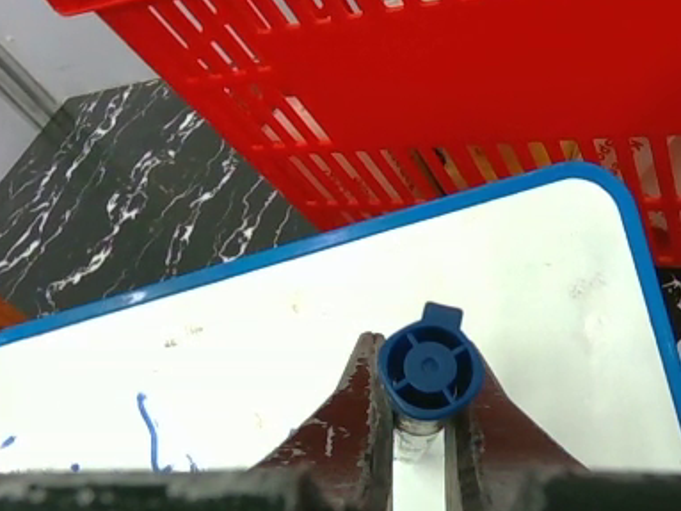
<question>Would the spot at pixel column 550, row 86 be more than 20 inches from the camera in this shot?
(A) No
(B) Yes</question>
<answer>A</answer>
<question>Would the marker seen at column 429, row 367 be more than 3 inches from the camera in this shot?
(A) No
(B) Yes</question>
<answer>B</answer>
<question>Would the spot at pixel column 617, row 317 be more than 4 inches from the camera in this shot?
(A) Yes
(B) No</question>
<answer>A</answer>
<question>Would the spot at pixel column 480, row 22 be more than 20 inches from the camera in this shot?
(A) Yes
(B) No</question>
<answer>B</answer>
<question>Would the spot at pixel column 173, row 381 be more than 20 inches from the camera in this shot?
(A) No
(B) Yes</question>
<answer>A</answer>
<question>Would the spot at pixel column 233, row 66 be more than 7 inches from the camera in this shot?
(A) No
(B) Yes</question>
<answer>B</answer>
<question>From where this photo was taken, how far away is the spot at pixel column 463, row 210?
(A) 9.1 inches
(B) 14.4 inches</question>
<answer>A</answer>
